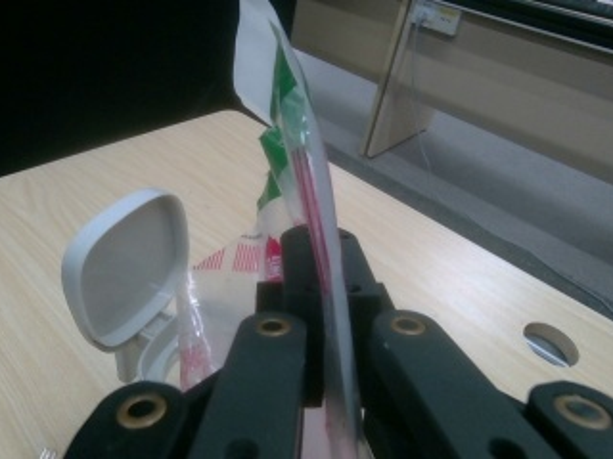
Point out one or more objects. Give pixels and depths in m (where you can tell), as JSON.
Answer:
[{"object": "thin film", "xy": [315, 230]}, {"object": "white lid", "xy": [129, 262], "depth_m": 0.203}]

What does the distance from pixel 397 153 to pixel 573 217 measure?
30.87 inches

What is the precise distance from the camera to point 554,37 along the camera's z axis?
4.326ft

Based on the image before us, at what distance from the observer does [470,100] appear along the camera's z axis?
1573mm

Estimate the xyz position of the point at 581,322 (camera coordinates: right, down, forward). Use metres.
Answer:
(0.277, 0.094, 0.441)

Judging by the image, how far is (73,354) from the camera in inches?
12.26

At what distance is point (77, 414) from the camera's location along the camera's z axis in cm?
28.0

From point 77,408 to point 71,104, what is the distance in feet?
2.11

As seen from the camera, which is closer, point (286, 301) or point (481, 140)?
point (286, 301)

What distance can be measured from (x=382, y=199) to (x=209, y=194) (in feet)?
0.72

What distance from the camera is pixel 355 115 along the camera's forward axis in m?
2.22

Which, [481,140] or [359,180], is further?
[481,140]

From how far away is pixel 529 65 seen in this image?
140.7 cm

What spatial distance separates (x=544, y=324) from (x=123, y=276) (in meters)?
0.40

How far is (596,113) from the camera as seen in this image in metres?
1.34

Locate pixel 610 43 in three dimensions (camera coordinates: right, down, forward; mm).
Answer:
(846, -523, 1227)

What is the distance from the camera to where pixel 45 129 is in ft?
2.37

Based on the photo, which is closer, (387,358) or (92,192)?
(387,358)
